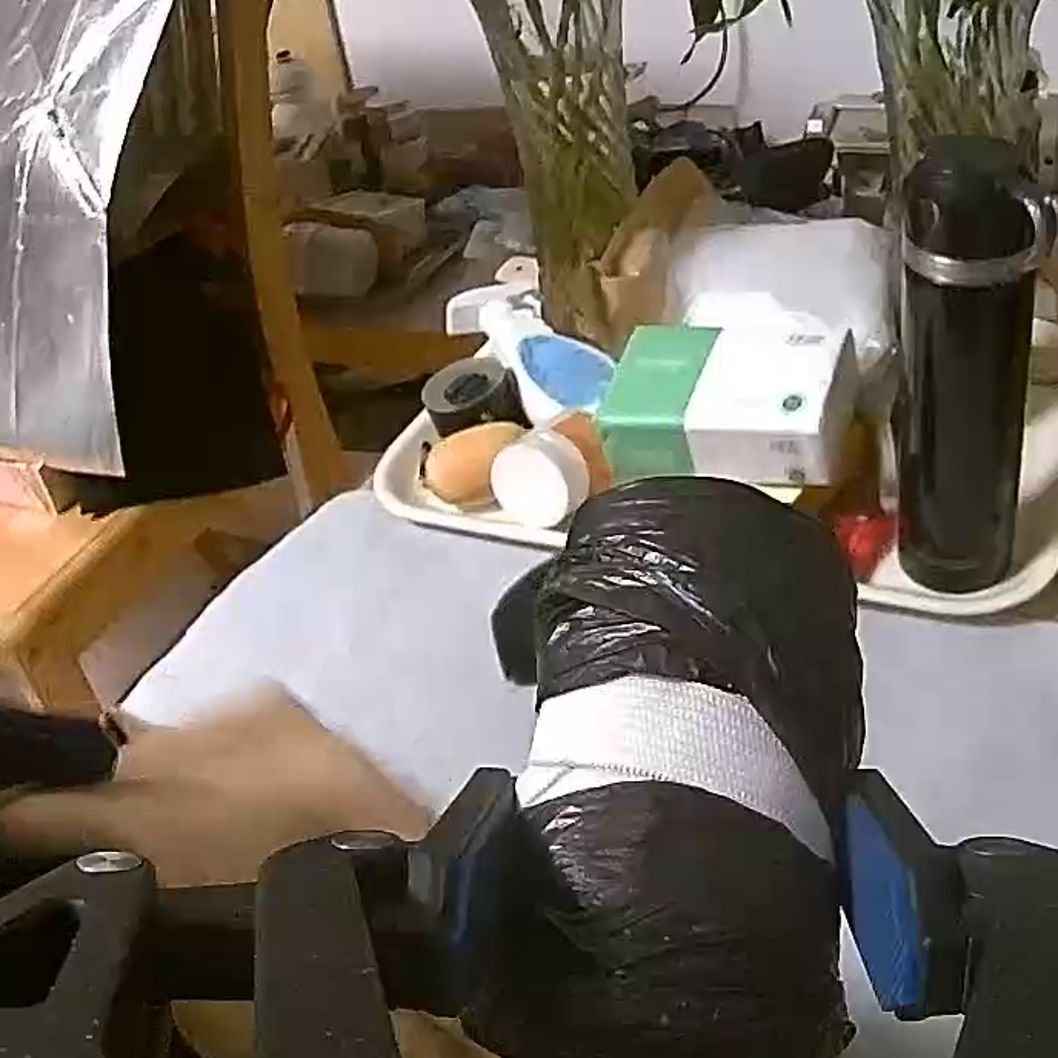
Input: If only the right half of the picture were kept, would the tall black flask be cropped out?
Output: No.
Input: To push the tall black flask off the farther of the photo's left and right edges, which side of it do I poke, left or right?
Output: Right.
